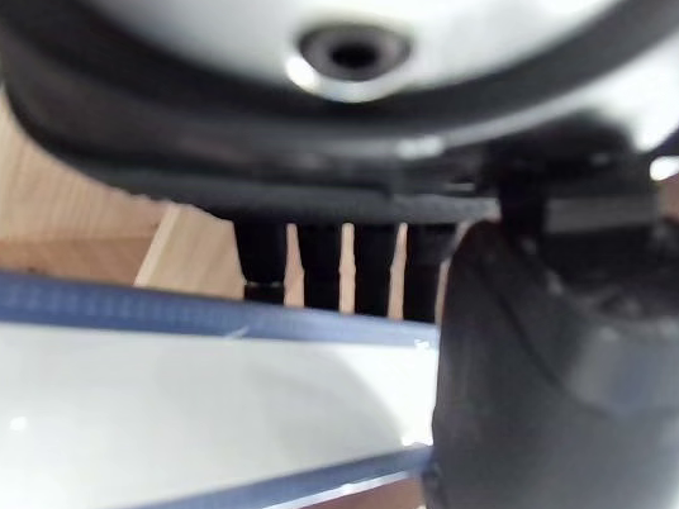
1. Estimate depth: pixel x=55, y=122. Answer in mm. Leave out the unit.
54
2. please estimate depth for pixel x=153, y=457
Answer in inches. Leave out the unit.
2.3
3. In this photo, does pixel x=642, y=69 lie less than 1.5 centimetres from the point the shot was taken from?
no
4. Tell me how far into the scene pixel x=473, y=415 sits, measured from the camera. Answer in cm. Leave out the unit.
5.3
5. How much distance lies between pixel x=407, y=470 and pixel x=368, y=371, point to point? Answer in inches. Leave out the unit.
1.0
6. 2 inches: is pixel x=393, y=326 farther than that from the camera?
yes
